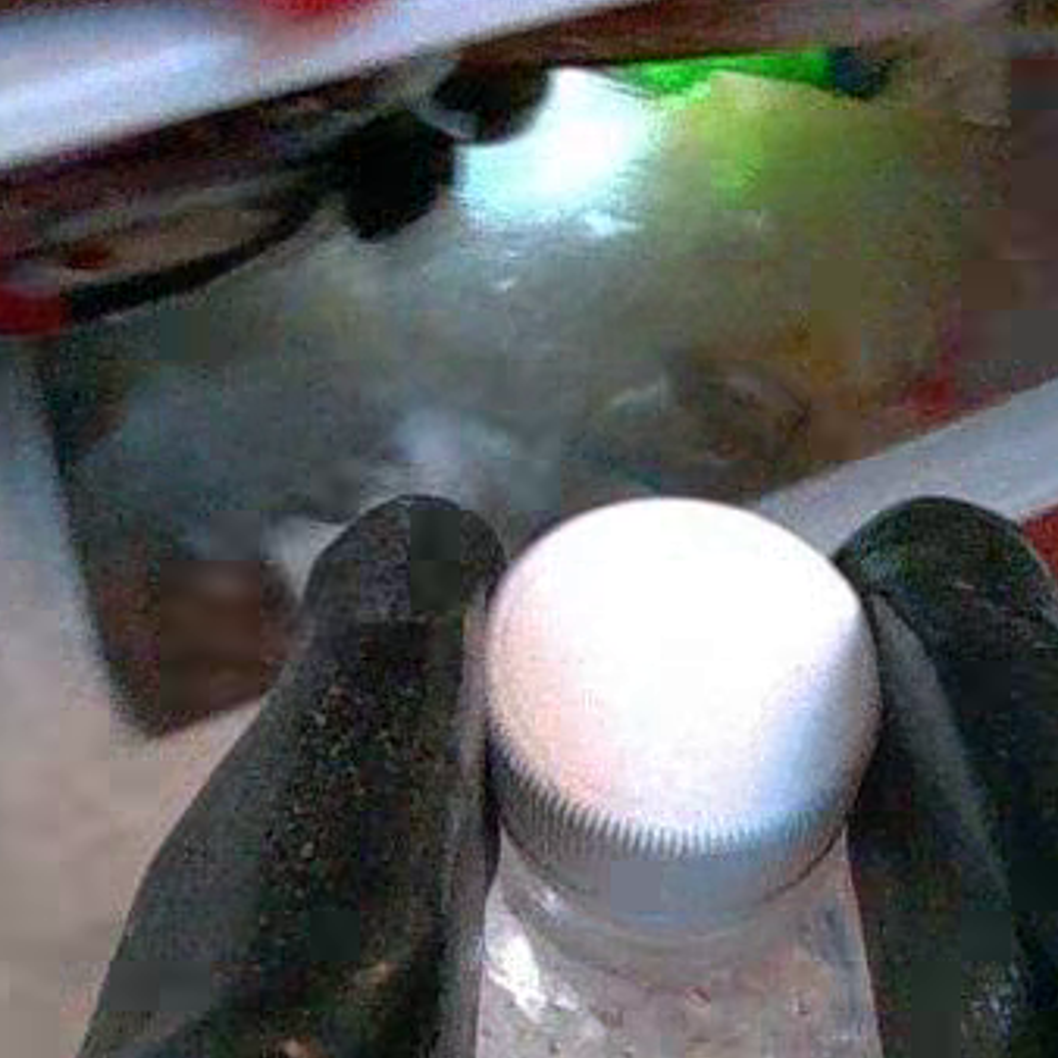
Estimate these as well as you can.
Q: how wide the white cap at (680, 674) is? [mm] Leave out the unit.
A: 25
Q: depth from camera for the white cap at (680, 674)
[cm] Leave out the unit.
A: 8.3
